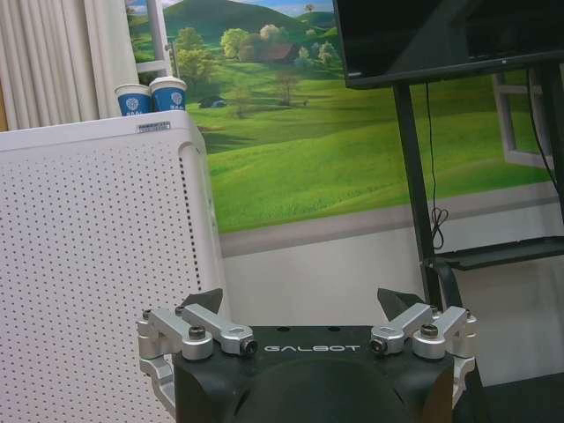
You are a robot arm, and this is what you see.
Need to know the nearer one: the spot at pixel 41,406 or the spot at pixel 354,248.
the spot at pixel 41,406

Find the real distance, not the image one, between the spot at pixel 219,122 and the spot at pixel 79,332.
around 31 inches

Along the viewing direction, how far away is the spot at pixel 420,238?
around 45 inches

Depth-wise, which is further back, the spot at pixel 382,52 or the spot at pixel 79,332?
the spot at pixel 382,52

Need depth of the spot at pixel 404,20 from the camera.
around 41 inches

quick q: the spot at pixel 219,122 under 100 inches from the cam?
yes

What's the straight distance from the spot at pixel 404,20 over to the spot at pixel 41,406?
around 53 inches

